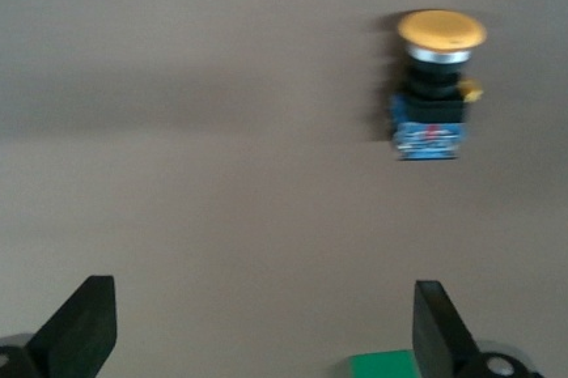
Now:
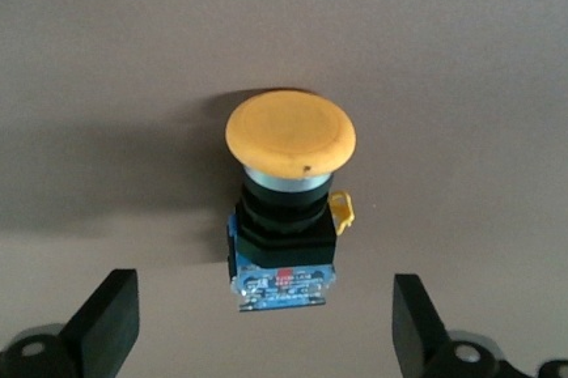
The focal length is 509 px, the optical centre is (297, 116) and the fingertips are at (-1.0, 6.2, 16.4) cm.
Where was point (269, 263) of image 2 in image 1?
[423, 118]
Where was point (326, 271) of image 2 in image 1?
[460, 129]
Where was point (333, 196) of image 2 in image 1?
[465, 82]
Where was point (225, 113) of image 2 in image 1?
[394, 20]
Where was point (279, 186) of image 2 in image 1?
[433, 59]
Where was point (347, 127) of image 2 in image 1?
[477, 24]
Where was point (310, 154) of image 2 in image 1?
[457, 36]
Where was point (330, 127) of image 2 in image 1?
[466, 24]
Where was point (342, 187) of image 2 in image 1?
[473, 74]
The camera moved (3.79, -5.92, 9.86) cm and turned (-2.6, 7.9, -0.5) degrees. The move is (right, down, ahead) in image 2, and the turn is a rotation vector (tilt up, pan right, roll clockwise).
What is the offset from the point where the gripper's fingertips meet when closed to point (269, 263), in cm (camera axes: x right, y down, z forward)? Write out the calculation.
In image 1: (423, 118)
Lens distortion: small
Without the rotation = (423, 118) rotated by (2.6, -7.9, 0.5) degrees = (351, 96)
Shift in y = 96 - 263 = -167 px
Pixels from centre = 96 - 116 = -20 px
Depth = (focal length * move down - pixels from centre * move ahead) / shift = (509 * (-5.92) - (-20) * 9.86) / (-167) = (-3013.28 - (-197.2)) / (-167) = -2816.08 / (-167) = 16.9 cm
Right of the camera = (x - centre x) * depth / focal length = (269 - 297) * 16.9 / 509 = -0.9 cm
Down from the camera = (y - centre y) * depth / focal length = (263 - 116) * 16.9 / 509 = 4.9 cm
Offset = (right, down, depth) - fingertips = (-0.9, 4.9, 16.9) - (-1.0, 6.2, 16.4) = (0.1, -1.3, 0.5) cm
Is that point where the fingertips would close? maybe
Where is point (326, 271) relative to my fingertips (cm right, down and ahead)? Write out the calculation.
In image 1: (460, 129)
Lens distortion: small
Without the rotation = (460, 129) rotated by (2.6, -7.9, 0.5) degrees = (385, 107)
Shift in y = 107 - 271 = -164 px
Pixels from centre = 107 - 116 = -9 px
Depth = (focal length * move down - pixels from centre * move ahead) / shift = (509 * (-5.92) - (-9) * 9.86) / (-164) = (-3013.28 - (-88.74)) / (-164) = -2924.54 / (-164) = 17.8 cm
Right of the camera = (x - centre x) * depth / focal length = (326 - 297) * 17.8 / 509 = 1.0 cm
Down from the camera = (y - centre y) * depth / focal length = (271 - 116) * 17.8 / 509 = 5.4 cm
Offset = (right, down, depth) - fingertips = (1.0, 5.4, 17.8) - (-1.0, 6.2, 16.4) = (2.0, -0.8, 1.4) cm
Is that point where the fingertips would close? maybe
